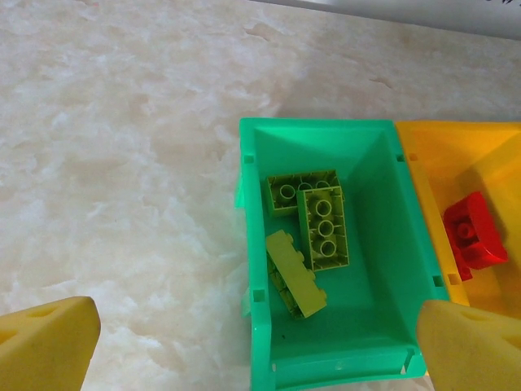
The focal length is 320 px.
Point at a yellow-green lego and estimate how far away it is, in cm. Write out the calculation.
Pixel: (294, 280)
Edges: (268, 236), (313, 313)
Apparent size = √((313 − 268)² + (313 − 236)²) = 89 px
Physical size ≈ 6.3 cm
Distance from the camera = focal length × physical size / apparent size = 320 × 6.3 / 89 = 22.7 cm
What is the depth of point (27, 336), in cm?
6.7
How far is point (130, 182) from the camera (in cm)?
28.5
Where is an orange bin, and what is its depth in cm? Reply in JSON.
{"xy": [457, 159], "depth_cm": 29.4}
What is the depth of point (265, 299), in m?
0.181
